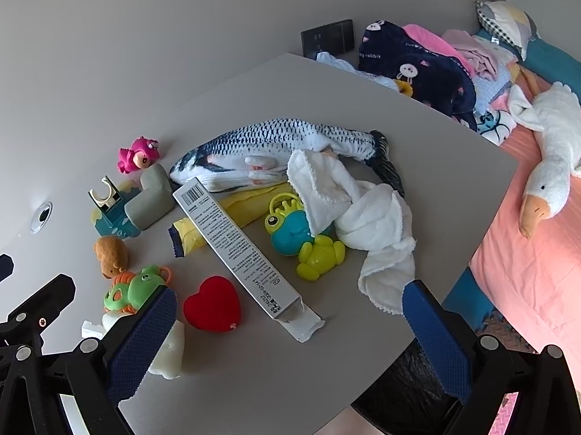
[request] For the frog toy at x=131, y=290 to come early in a sideways sweep across the picture, which side should the sweep start on, right or left?
A) right
B) left
[reply] B)
[request] Which border of the image, left or right, is nearer to the frog toy?
A) right
B) left
[reply] B)
